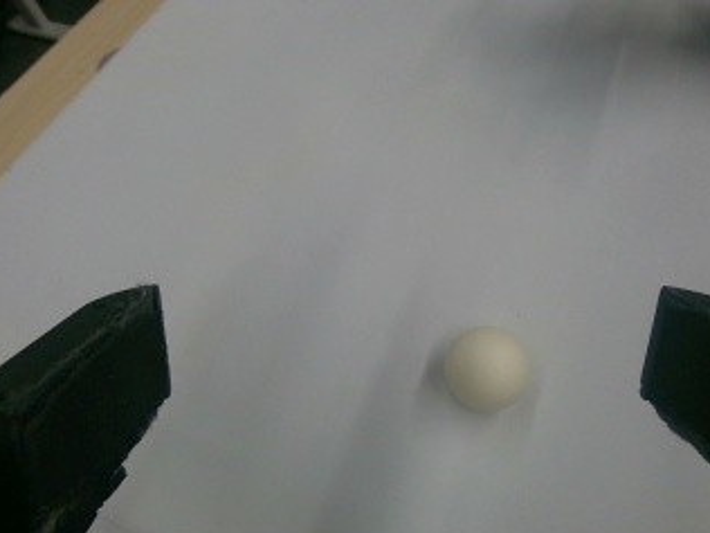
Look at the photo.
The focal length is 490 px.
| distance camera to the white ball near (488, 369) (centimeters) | 22 |
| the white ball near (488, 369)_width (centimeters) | 4 |
